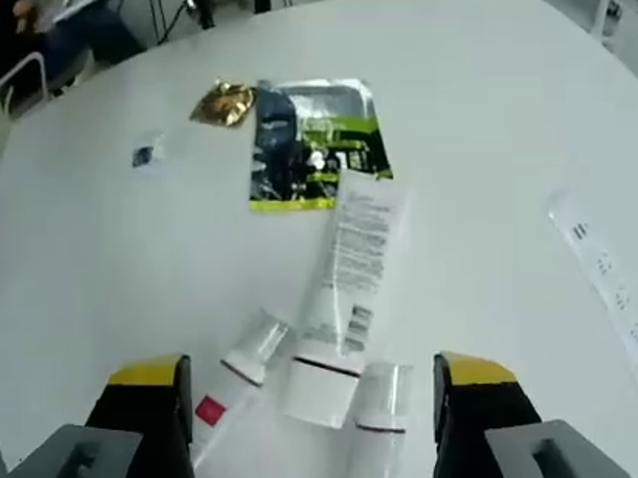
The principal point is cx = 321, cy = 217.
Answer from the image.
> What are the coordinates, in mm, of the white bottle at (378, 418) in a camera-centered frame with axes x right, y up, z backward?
[36, -113, -155]
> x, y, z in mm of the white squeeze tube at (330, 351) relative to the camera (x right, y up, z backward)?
[9, -77, -173]
